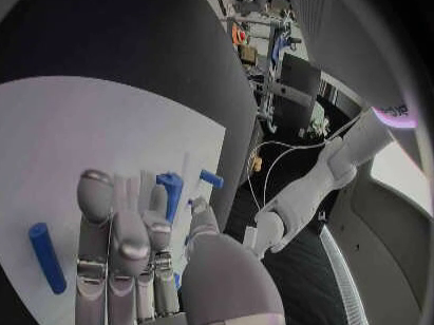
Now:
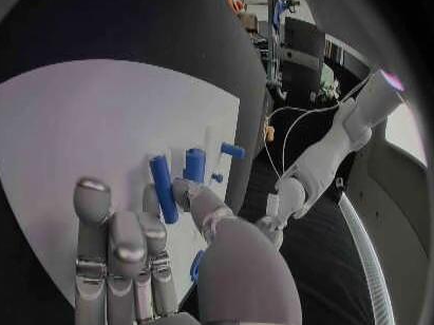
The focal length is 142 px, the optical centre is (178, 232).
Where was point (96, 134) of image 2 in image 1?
[66, 150]
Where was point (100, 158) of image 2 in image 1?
[68, 175]
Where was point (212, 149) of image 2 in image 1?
[191, 175]
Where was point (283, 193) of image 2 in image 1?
[261, 226]
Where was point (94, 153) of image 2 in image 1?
[62, 169]
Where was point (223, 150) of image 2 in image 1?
[202, 177]
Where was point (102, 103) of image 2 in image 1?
[75, 120]
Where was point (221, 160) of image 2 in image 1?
[199, 187]
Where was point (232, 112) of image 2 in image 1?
[217, 141]
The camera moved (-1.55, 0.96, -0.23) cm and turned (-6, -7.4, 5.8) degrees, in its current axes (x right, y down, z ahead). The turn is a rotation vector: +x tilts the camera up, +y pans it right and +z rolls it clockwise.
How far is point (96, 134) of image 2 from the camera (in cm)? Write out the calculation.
In image 1: (66, 150)
Lens distortion: too large to triangulate
Depth ≈ 8.3 cm
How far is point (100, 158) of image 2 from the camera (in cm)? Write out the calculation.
In image 1: (68, 175)
Lens distortion: too large to triangulate
Depth ≈ 9.2 cm
